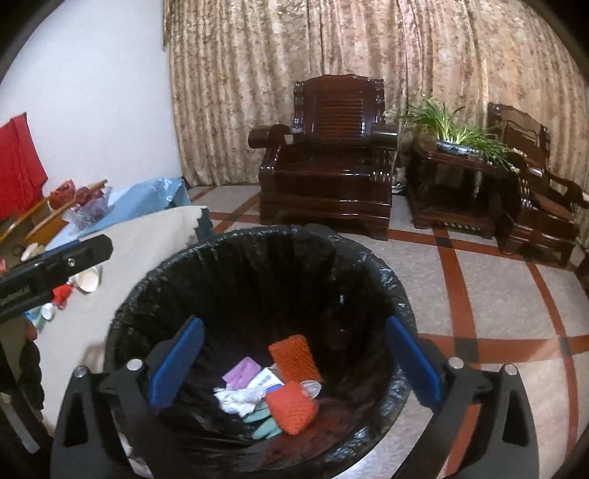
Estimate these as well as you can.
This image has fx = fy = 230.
What depth would a depth sensor at the camera report for the surface at (381, 82)? Answer in millimeters. Return JSON.

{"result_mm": 1204}

Report the depth value at the surface at (438, 392). Answer in millimeters. Return JSON.

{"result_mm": 55}

How much more depth does the surface at (253, 133) have than the surface at (217, 265)? Answer in millimeters. Return JSON.

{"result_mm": 840}

Is it more than 780 mm from the camera to the surface at (367, 164)? Return JSON.

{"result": true}

How much distance separates the camera from the surface at (437, 260)? Answer in millimeters. Return JSON.

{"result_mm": 1017}

Give me the depth of the surface at (457, 306). Answer in millimeters. Return JSON.

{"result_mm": 758}

Find the distance between the surface at (438, 392) and the surface at (457, 306). Answer in millimeters. Return JSON.

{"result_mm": 970}

How far are the surface at (381, 82) and the surface at (253, 133) from each other? Answer in millimeters. Return JSON.

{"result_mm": 1015}

